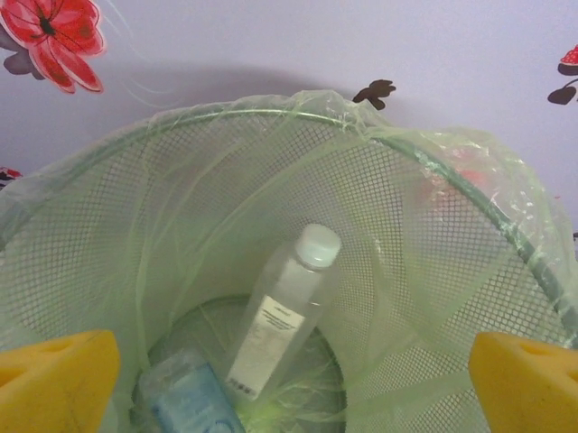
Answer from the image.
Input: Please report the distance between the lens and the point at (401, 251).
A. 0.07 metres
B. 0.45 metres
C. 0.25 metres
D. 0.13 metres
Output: C
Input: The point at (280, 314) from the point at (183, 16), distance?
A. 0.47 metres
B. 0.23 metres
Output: B
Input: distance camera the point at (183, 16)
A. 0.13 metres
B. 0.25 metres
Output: B
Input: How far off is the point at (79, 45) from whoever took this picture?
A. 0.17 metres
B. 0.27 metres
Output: B
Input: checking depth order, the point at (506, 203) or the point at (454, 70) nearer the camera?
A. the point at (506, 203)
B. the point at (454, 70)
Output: A
